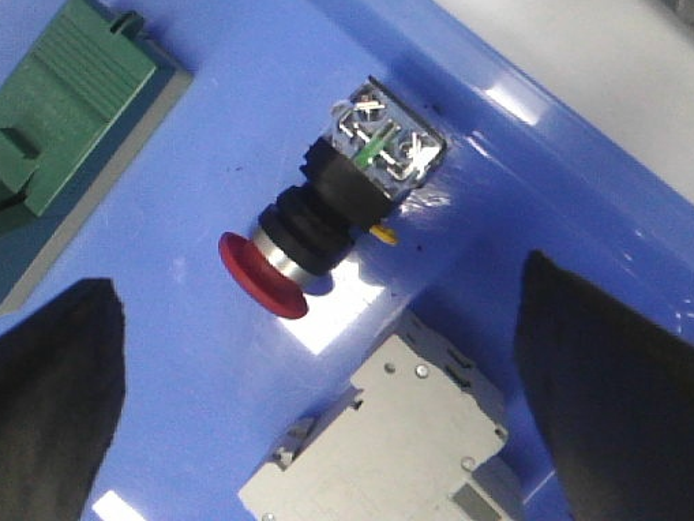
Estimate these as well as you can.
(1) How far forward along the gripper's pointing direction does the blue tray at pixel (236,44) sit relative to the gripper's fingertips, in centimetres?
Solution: 14.0 cm.
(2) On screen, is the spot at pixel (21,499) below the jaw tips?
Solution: Yes.
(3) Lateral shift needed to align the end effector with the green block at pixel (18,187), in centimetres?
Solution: From here, 9.6 cm left.
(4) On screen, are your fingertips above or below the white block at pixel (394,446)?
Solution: The fingertips appear above the white block at pixel (394,446) in the image.
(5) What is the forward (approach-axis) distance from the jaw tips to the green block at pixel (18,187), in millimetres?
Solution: Something like 108 mm.
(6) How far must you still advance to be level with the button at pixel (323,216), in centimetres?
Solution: 8.9 cm along the approach axis.
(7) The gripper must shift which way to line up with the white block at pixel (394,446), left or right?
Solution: It's right for the white block at pixel (394,446).
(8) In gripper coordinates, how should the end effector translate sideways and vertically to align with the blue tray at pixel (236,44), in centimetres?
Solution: It's 2.7 cm left and 2.9 cm up.
